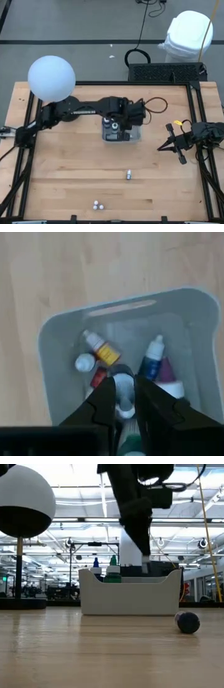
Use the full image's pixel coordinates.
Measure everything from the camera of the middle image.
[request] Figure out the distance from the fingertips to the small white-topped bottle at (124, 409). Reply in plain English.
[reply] Distance from the fingertips to the small white-topped bottle at (124, 409): 1.5 centimeters.
